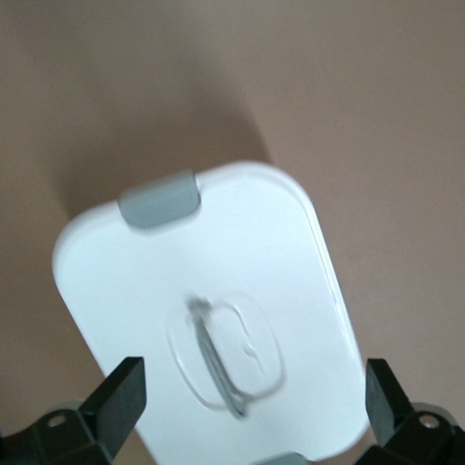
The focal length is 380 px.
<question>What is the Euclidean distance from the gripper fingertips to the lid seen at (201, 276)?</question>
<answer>6.8 inches.</answer>
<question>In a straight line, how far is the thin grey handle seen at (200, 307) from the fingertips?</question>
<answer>7.1 inches.</answer>
